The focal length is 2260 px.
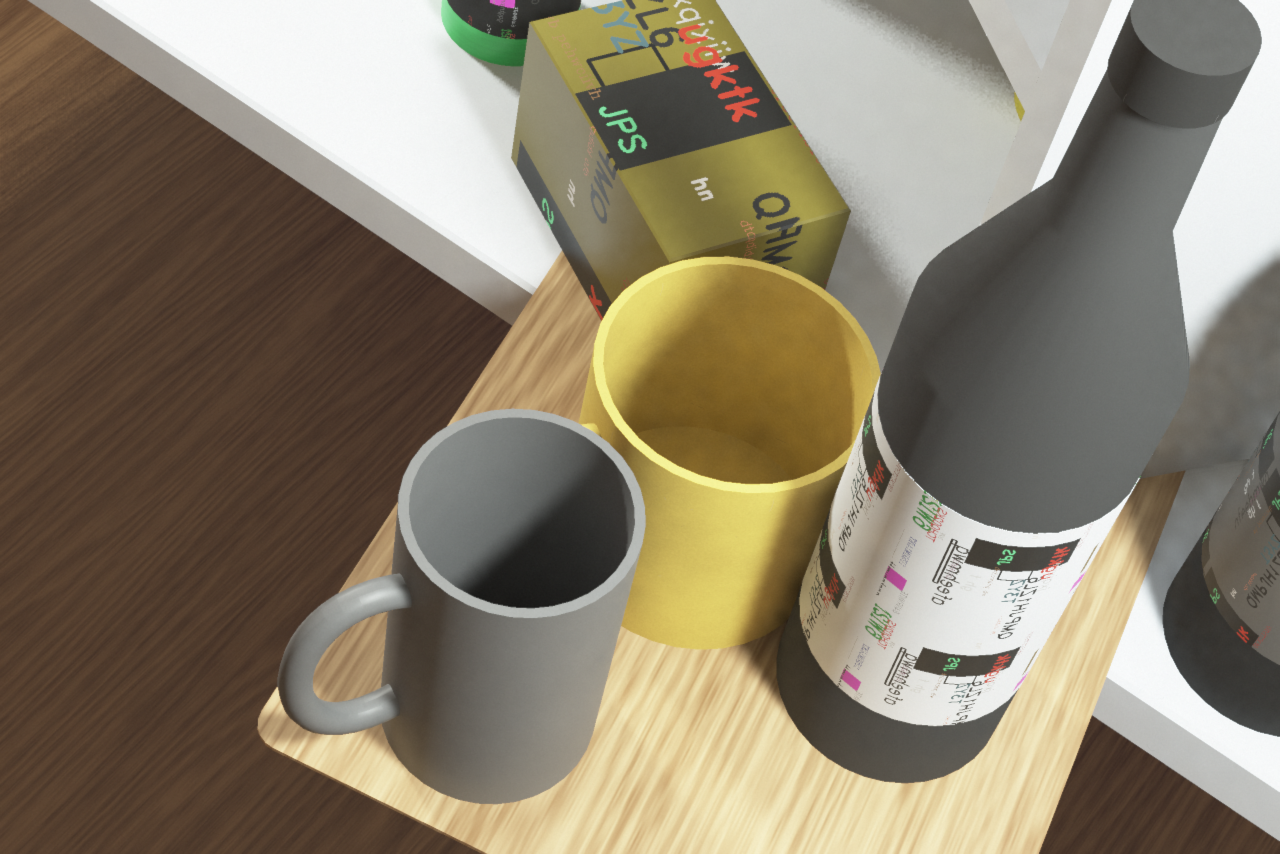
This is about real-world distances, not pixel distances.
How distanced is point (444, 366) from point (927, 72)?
88.8 centimetres

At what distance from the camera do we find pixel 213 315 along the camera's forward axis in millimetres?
1728

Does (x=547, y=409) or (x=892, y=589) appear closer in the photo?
(x=892, y=589)

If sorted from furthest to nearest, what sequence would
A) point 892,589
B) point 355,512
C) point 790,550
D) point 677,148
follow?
point 355,512 > point 677,148 > point 790,550 > point 892,589

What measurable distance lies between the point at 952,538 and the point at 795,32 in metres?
0.335

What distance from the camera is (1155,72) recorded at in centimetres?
49.8

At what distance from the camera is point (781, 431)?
0.771 meters

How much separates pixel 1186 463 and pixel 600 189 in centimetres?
23.1

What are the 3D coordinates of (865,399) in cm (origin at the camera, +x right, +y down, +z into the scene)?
(7.0, -0.9, 70.4)

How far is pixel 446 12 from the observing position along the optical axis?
883 mm

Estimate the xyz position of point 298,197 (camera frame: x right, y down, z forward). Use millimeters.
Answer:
(-272, -183, 1806)

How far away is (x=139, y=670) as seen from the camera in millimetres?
1548

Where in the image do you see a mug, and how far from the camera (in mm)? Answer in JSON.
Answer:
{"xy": [469, 657], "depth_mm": 629}

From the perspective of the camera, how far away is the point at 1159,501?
803 mm

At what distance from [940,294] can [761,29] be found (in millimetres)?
331

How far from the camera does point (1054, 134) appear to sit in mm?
620

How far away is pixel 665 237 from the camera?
74.5 centimetres

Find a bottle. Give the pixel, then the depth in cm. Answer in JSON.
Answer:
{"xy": [1012, 420], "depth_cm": 57.0}

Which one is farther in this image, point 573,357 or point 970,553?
point 573,357
